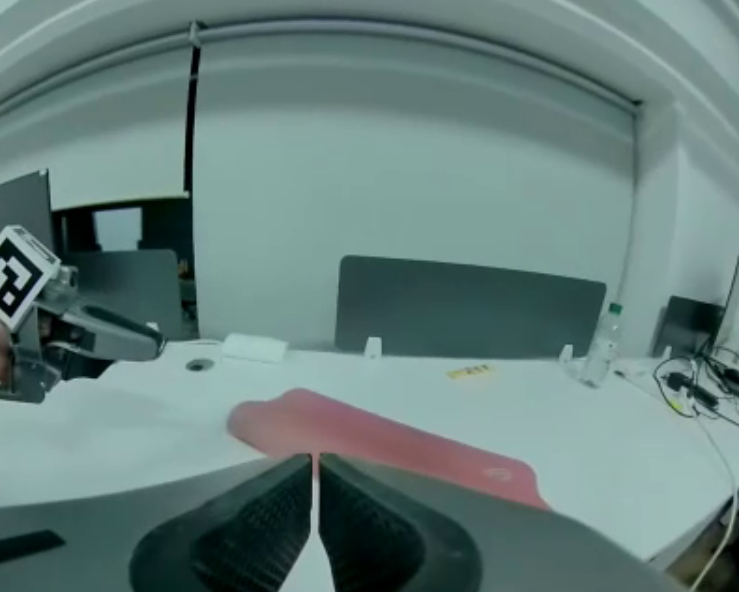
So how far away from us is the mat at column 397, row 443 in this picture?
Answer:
414 mm
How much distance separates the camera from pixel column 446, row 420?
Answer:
494 mm
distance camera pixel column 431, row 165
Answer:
890 mm
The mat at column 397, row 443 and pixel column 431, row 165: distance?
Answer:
819 mm
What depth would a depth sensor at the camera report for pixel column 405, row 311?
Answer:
695 mm
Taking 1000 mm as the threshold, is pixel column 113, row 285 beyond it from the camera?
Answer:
No
